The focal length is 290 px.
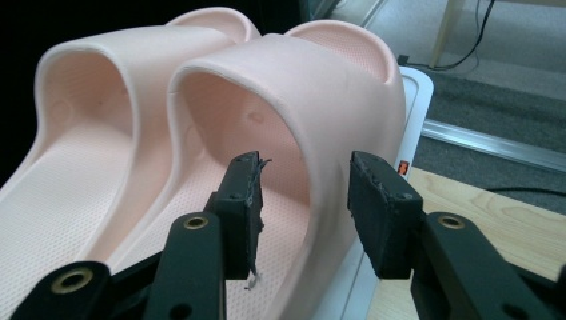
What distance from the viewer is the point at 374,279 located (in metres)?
0.133

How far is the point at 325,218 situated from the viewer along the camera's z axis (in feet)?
0.354

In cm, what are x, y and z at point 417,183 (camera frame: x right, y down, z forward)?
(16.0, 2.8, 34.4)

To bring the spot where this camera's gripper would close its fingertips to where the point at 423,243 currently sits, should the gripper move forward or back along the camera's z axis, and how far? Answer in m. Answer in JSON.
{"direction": "back", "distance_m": 0.043}

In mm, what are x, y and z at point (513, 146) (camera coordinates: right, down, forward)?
(856, -51, 1066)

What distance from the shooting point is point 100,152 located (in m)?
0.180

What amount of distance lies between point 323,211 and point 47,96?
0.188m

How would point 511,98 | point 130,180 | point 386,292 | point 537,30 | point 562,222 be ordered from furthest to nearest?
point 537,30 > point 511,98 > point 562,222 > point 386,292 > point 130,180

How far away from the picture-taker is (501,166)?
102.8 centimetres

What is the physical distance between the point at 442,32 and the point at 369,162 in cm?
154.0

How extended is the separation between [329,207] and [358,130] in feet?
0.156

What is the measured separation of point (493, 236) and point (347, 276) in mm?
247

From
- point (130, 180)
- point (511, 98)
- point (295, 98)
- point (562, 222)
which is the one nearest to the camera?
point (295, 98)

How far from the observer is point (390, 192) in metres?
0.073

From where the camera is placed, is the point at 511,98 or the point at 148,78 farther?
the point at 511,98

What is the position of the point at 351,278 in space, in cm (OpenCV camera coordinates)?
(3.2, 5.5, 13.5)

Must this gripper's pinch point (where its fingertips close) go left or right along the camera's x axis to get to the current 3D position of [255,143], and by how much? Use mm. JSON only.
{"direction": "left", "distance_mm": 25}

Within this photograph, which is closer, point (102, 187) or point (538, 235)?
point (102, 187)

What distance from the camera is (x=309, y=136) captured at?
0.356 ft

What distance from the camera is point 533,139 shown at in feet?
3.526

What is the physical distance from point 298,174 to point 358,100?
0.049 metres

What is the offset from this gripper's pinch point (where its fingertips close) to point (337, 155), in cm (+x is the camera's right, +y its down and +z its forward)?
(1.2, -0.8, 0.0)

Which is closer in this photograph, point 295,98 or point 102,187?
point 295,98

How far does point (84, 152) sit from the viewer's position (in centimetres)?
18.0

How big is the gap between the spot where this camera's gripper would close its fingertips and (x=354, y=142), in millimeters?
33

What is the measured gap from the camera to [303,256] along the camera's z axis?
0.112m
